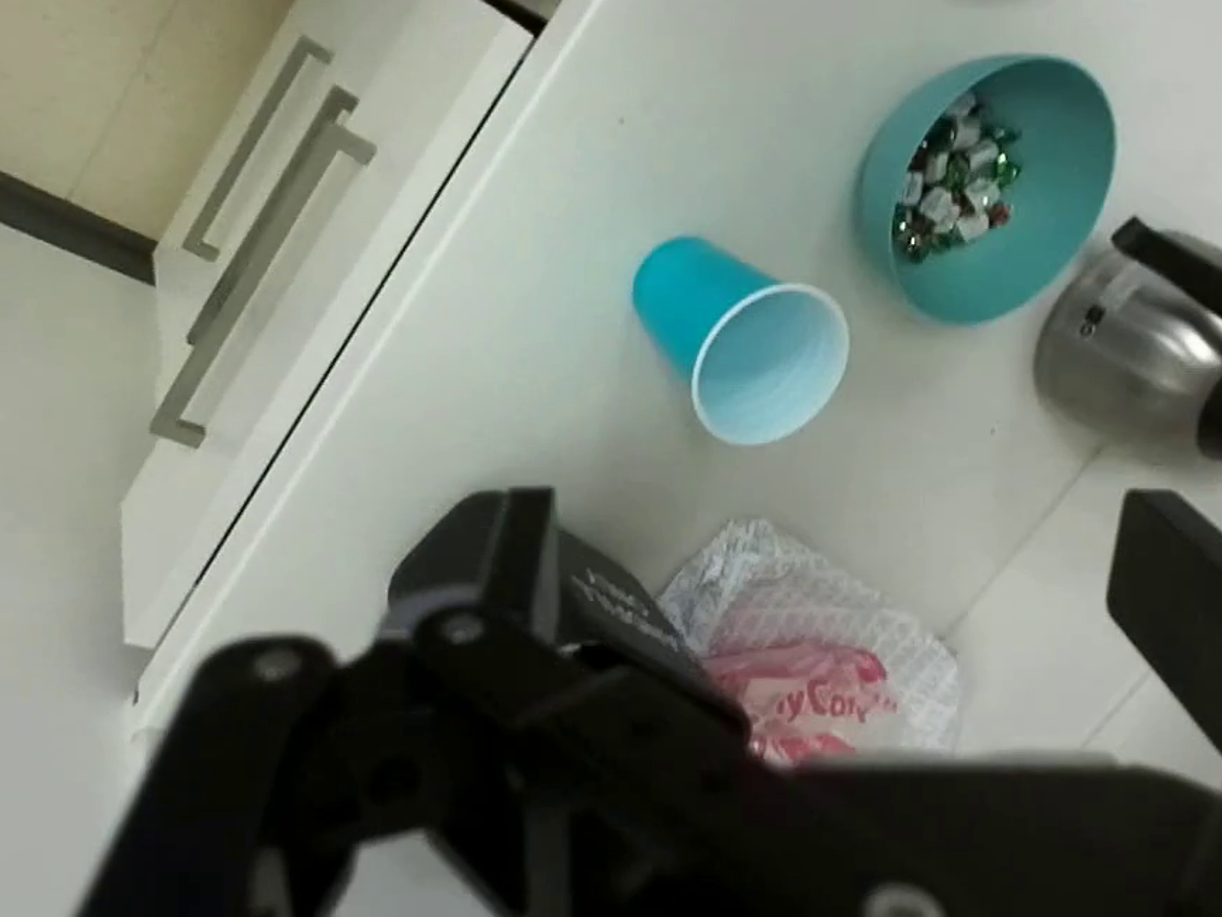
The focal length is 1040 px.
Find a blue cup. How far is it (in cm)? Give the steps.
Position in the image: (751, 333)
Edges: (635, 307), (832, 392)
Size in pixels = √((832 - 635)² + (392 - 307)²) = 215 px
Physical size ≈ 12.7 cm
Distance from the camera = focal length · physical size / size in pixels = 1040 · 12.7 / 215 = 61.4 cm
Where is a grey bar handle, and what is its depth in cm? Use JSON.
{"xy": [330, 143], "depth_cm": 65.2}
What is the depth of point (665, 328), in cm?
58.4
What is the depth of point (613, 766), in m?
0.09
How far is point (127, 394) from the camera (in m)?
1.07
